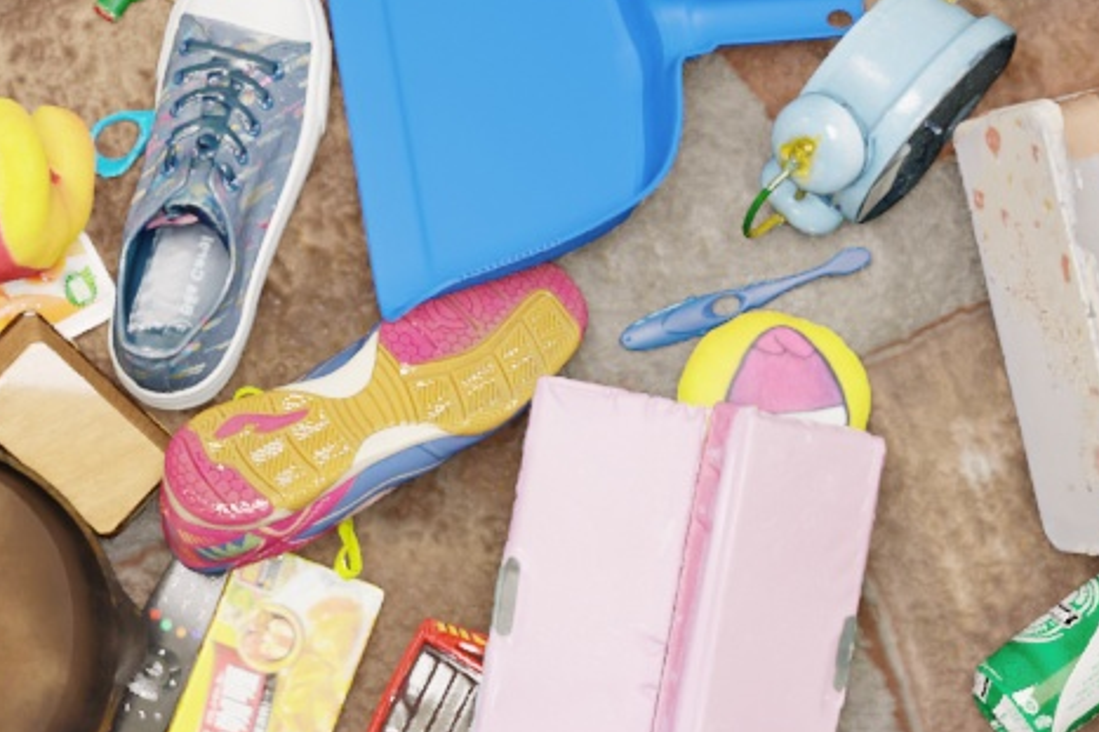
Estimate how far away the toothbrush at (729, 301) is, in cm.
108.2
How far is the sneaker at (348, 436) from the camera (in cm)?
104.9
